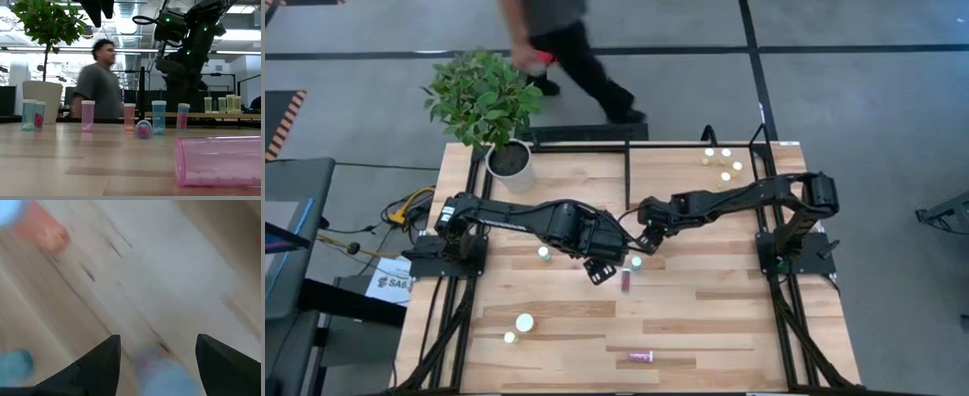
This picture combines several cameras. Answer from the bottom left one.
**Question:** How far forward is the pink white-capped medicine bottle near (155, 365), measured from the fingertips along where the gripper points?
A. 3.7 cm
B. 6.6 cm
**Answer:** A

